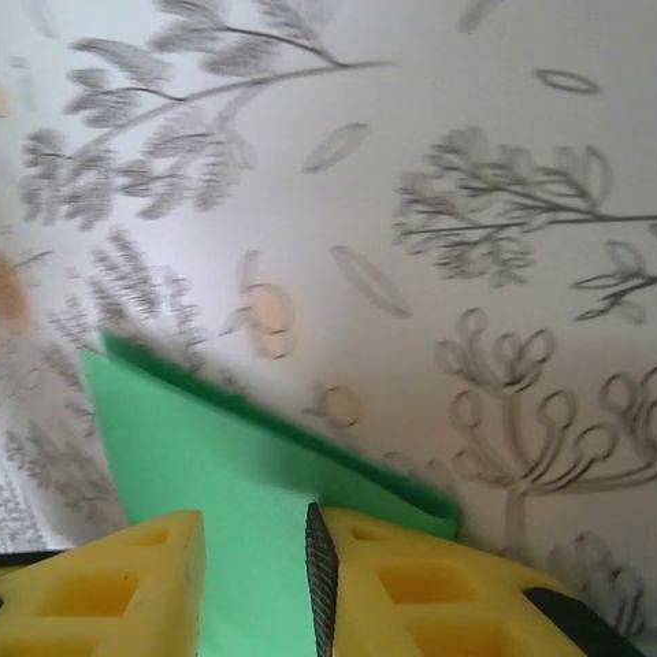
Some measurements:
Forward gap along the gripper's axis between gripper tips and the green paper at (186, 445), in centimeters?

3.2

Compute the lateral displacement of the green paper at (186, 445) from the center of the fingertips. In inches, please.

left by 0.6

